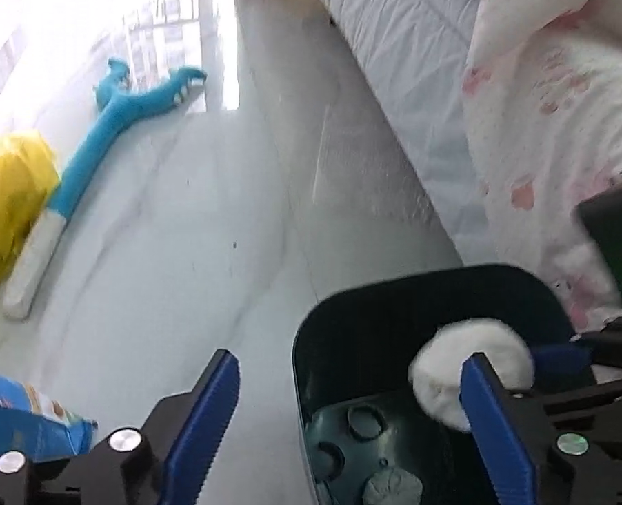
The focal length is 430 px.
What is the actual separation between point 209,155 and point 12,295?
42.7 cm

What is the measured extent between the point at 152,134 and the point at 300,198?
13.31 inches

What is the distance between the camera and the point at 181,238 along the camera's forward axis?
2.135ft

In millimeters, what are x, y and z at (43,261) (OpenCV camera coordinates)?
(-426, 15, 577)

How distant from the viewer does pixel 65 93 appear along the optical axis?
0.854m

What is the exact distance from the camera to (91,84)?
0.874m

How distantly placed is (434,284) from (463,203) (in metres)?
0.144

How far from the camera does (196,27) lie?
1035 mm

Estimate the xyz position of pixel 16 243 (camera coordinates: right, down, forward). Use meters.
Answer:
(-0.483, -0.013, 0.571)

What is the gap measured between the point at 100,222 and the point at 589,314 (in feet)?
2.270

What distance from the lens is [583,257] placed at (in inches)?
10.78

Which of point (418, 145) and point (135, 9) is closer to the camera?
point (418, 145)

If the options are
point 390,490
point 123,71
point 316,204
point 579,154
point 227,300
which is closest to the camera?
point 579,154

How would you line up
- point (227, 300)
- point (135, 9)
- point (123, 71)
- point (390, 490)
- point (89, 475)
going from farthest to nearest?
1. point (135, 9)
2. point (123, 71)
3. point (227, 300)
4. point (390, 490)
5. point (89, 475)

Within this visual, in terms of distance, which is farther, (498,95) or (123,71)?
(123,71)

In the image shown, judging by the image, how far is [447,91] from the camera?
1.351 feet

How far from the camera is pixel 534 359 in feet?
0.730

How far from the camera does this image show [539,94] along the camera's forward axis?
0.297 metres

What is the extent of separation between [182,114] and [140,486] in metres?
0.847

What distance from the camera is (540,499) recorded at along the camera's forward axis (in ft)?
0.201

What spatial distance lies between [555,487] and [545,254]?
0.290 m

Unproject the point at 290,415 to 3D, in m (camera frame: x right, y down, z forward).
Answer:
(-0.029, 0.208, 0.515)

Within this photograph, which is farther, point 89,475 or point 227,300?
point 227,300
